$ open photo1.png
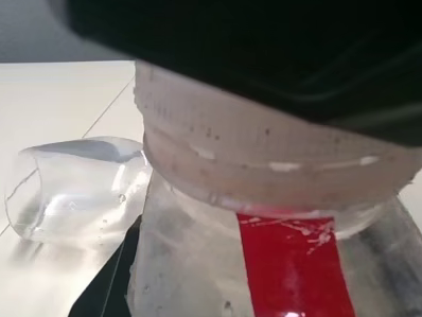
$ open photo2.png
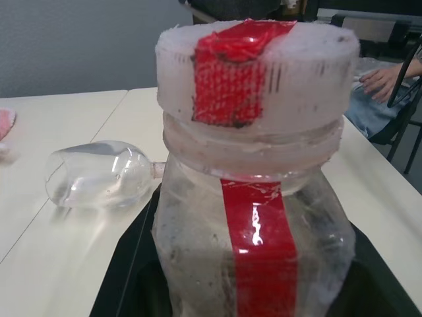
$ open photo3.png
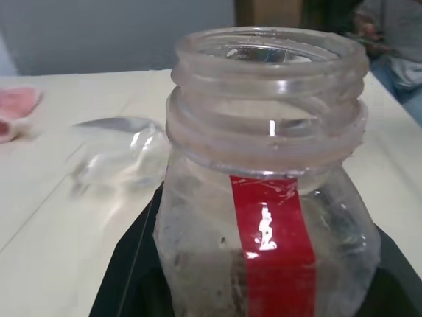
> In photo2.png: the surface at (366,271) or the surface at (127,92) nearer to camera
the surface at (366,271)
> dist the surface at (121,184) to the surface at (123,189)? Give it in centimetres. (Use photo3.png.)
0.8 cm
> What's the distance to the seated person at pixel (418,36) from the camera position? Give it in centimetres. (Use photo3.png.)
89.1 cm
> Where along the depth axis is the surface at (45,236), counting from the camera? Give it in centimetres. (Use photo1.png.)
28.5 cm
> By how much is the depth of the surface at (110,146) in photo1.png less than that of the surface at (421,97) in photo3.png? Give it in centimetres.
62.7 cm
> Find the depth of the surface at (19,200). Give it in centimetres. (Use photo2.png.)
30.1 cm
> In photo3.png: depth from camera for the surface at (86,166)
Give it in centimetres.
32.2 cm
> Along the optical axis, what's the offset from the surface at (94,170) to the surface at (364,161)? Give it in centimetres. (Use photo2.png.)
4.2 cm
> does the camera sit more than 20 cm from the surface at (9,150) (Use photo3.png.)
yes
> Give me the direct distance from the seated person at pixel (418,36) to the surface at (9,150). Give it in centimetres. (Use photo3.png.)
112.3 cm
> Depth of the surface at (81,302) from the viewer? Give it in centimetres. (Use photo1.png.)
6.5 cm
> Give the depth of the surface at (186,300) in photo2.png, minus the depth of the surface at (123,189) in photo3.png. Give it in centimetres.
-23.6 cm
